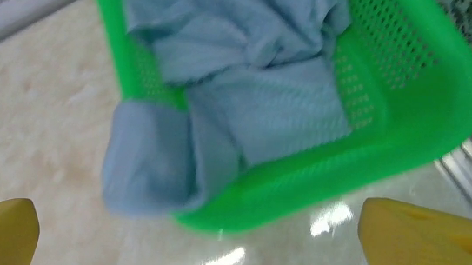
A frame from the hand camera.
(1) How far must I translate sideways so my jaws align with the basket at (309, 191) in mm? A rough figure will do. Return JSON. Use signs: + is right.
Solution: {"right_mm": 83}
(2) What's the approach-axis offset to the basket at (309, 191) from the fingertips in mm? A rough figure will do. Return JSON.
Solution: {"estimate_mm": 123}
